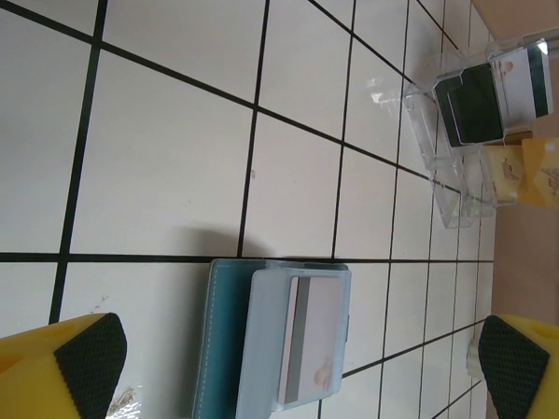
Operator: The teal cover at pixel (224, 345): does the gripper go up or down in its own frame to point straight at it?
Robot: Down
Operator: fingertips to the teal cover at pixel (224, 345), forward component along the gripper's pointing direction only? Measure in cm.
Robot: 7.7 cm
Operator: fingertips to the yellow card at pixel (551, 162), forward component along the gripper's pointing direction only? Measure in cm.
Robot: 31.5 cm
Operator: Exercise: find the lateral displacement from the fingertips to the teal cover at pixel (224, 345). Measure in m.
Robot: Left by 0.042 m
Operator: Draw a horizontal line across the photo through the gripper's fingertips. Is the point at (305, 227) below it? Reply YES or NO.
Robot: NO
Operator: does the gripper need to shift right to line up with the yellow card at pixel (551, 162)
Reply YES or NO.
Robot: YES
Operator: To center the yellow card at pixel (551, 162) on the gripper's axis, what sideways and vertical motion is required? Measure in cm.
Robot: Right by 28.0 cm, down by 7.4 cm
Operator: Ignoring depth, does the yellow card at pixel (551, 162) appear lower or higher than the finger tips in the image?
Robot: Higher
